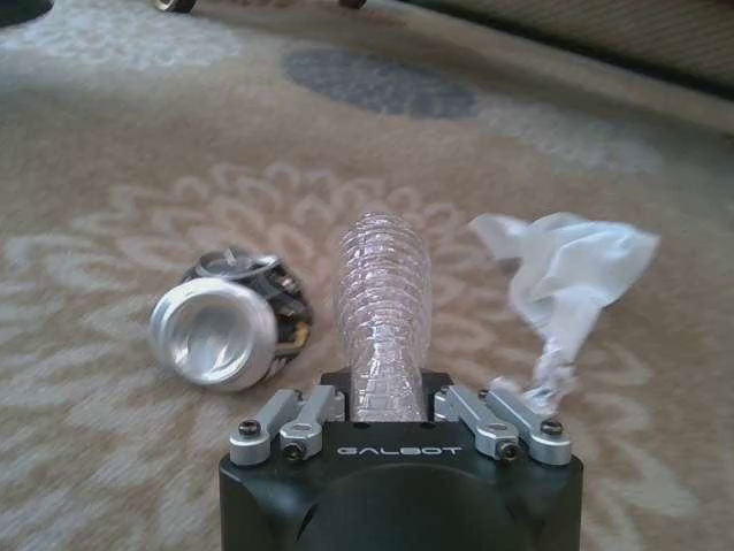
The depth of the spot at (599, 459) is 25.7 centimetres.
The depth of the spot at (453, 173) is 54.4 centimetres.
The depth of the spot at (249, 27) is 94.7 centimetres.
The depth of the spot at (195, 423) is 22.5 centimetres.
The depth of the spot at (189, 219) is 36.2 centimetres.
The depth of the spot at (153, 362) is 24.9 centimetres.
